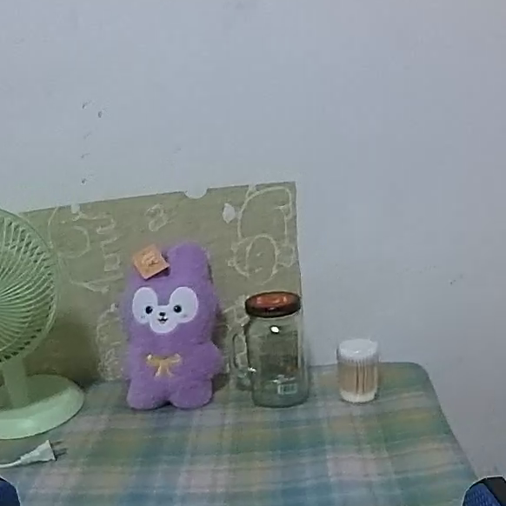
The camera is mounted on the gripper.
> The purple plush lands on which side, right or left, if the image is flipped top-to-bottom?
Left
> If the camera wanted to lean toward the purple plush, which way would it lean, left or right?
Left
